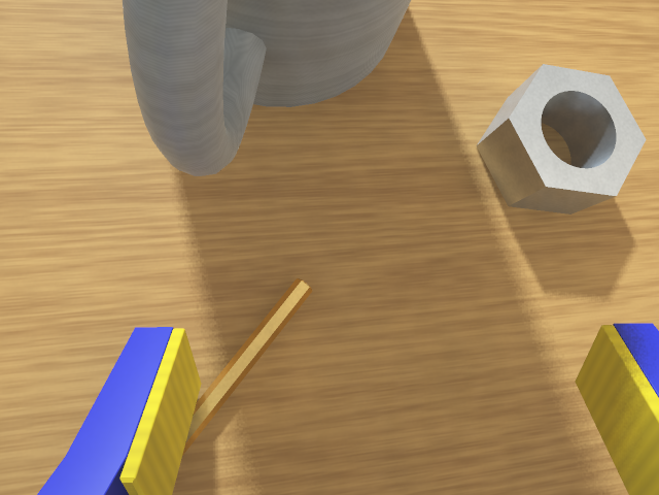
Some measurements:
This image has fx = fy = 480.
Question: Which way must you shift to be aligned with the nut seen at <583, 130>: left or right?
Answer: Right

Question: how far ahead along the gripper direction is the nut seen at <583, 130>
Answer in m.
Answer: 0.057 meters

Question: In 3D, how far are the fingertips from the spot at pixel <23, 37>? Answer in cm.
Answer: 11.4 centimeters

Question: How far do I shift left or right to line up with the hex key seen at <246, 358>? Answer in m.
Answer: Left 0.030 meters

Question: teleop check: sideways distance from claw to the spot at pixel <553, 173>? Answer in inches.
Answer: Right 1.6 inches

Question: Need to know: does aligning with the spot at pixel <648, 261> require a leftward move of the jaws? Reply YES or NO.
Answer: NO

